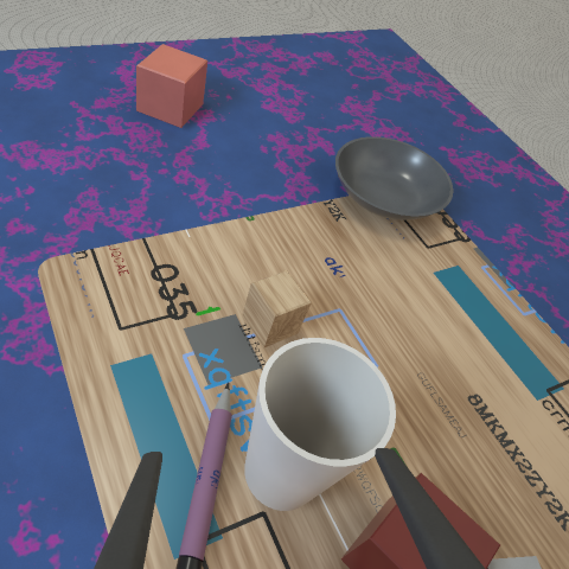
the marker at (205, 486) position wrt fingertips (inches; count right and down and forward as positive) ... -1.0, 3.7, 4.3
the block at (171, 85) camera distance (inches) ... 20.3
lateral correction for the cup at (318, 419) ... right
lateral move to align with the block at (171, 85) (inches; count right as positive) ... -2.6
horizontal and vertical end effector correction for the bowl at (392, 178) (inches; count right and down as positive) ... 6.3, -2.6
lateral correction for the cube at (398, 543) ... right
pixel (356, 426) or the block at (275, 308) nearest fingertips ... pixel (356, 426)
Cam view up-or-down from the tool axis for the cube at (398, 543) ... down
